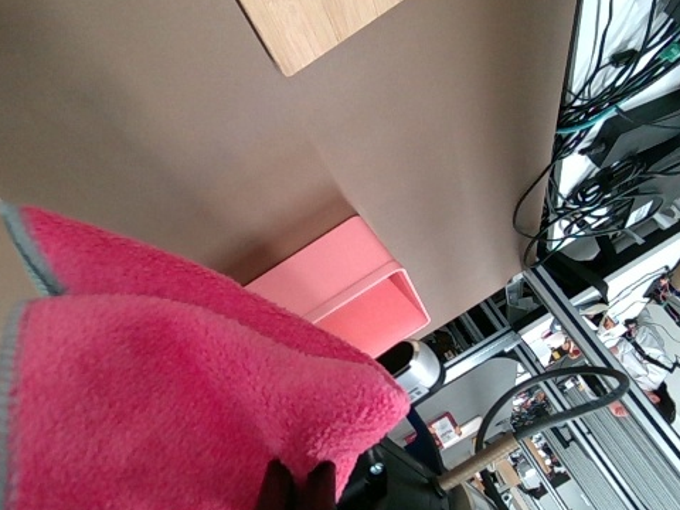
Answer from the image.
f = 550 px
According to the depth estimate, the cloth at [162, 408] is 0.159 meters from the camera.
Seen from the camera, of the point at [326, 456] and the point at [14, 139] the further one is the point at [14, 139].
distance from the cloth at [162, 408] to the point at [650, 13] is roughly 0.711 meters
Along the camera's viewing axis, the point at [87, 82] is 0.401 meters out.
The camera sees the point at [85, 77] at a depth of 0.397 meters.
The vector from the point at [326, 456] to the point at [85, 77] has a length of 0.356 meters.
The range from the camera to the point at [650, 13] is 0.644 meters.
